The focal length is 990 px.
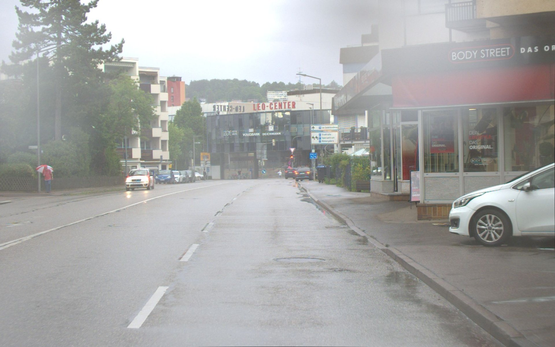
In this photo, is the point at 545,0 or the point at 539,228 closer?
the point at 539,228

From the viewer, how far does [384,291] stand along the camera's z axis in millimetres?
11456

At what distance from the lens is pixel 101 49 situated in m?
68.9

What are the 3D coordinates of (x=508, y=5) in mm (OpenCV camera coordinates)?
(4739, -3334, 20202)

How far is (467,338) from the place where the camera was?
8574mm

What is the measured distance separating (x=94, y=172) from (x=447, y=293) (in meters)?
61.4

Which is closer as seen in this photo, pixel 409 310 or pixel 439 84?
pixel 409 310

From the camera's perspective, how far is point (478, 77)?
20808 mm

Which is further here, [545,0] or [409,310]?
[545,0]

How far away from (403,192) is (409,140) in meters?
2.62

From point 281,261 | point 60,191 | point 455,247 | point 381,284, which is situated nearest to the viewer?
point 381,284

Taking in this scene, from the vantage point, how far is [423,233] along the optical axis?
1955 centimetres

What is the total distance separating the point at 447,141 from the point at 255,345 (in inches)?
592

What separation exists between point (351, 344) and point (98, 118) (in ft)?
216

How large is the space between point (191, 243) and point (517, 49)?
7.79 meters

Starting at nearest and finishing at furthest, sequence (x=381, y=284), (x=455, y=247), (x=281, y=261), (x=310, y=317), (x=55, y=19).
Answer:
(x=310, y=317)
(x=381, y=284)
(x=281, y=261)
(x=455, y=247)
(x=55, y=19)

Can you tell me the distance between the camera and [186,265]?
14637 millimetres

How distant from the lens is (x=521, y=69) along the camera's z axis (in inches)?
800

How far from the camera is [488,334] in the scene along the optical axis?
8.77 m

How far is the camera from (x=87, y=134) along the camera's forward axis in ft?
227

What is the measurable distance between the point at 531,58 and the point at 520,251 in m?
6.04

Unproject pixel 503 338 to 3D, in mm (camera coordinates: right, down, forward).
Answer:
(1904, 1399, 8285)

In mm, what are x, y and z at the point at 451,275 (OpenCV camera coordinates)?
(2175, 1298, 12272)
